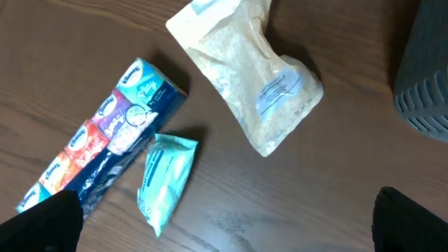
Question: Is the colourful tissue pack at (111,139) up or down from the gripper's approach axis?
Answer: down

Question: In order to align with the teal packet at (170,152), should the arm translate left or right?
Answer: left

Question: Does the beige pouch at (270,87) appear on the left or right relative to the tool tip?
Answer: right

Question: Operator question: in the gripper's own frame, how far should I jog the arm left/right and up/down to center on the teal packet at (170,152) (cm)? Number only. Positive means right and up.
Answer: [-4.2, -14.9]

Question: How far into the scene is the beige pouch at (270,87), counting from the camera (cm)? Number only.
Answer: 35.7

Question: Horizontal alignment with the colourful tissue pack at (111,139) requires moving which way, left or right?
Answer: left

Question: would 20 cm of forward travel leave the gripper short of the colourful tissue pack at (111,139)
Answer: yes

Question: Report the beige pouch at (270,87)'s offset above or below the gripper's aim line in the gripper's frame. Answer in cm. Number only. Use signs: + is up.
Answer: -7.1

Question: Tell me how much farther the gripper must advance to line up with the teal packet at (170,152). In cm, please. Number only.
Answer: 23.5

